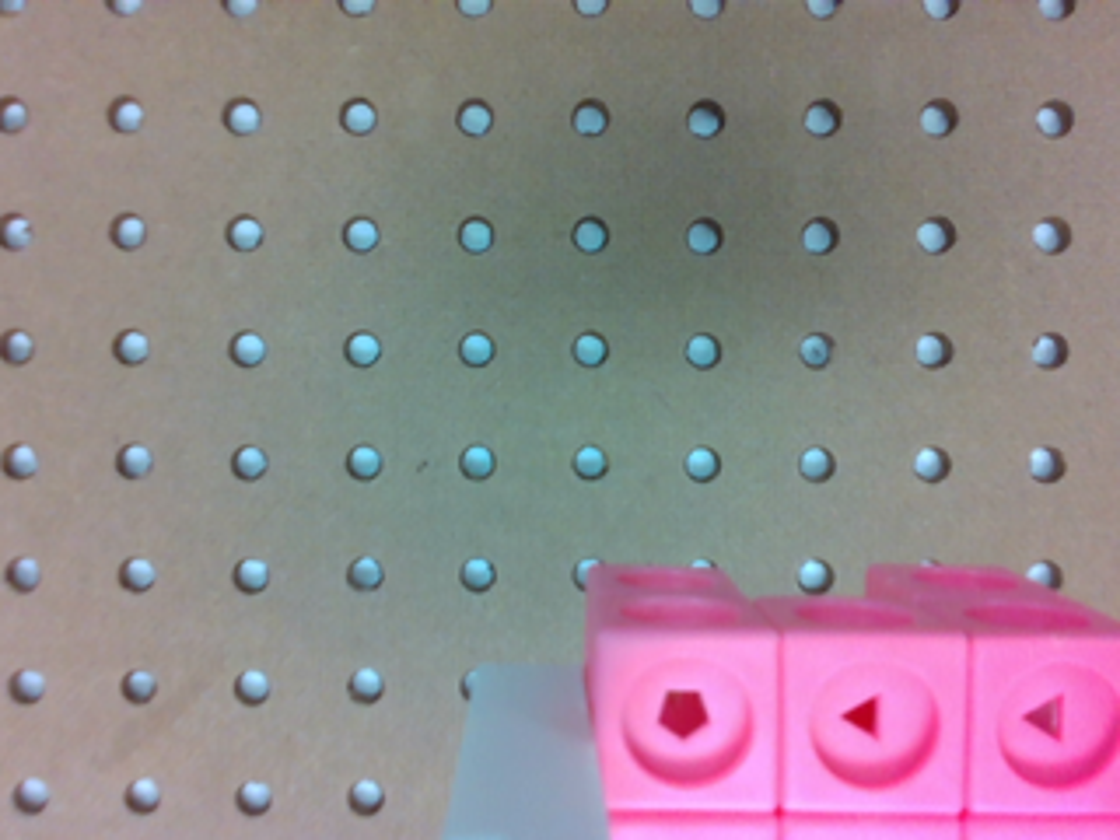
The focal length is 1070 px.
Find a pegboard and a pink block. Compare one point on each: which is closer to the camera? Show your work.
Pegboard: at (176, 334), depth ≈ 23.8 cm
Pink block: at (873, 670), depth ≈ 11.1 cm
Depths: 11.1 < 23.8
Closer: pink block
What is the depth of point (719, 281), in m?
0.24
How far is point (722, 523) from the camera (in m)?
0.24
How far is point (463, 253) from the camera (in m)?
0.24
